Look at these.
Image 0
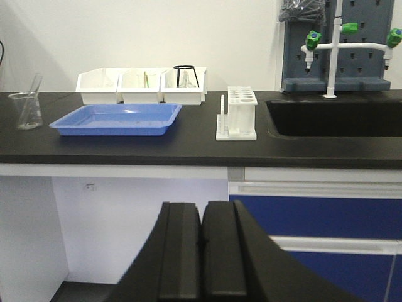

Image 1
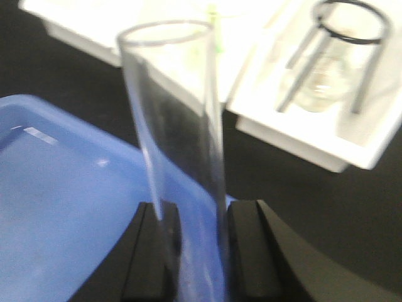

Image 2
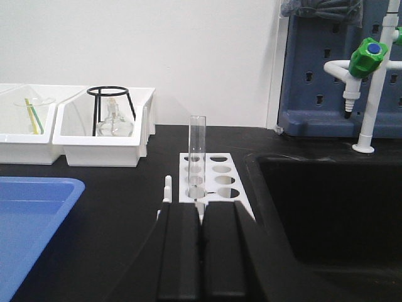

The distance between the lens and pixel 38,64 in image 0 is 56.5 inches.
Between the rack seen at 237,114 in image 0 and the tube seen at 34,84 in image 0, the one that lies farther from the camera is the tube.
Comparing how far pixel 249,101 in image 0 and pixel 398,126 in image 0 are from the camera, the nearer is pixel 249,101 in image 0.
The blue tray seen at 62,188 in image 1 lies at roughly 13.1 inches from the camera.
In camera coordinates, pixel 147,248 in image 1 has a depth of 3.3 inches.
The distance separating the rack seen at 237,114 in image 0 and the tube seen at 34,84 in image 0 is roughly 23.2 inches.
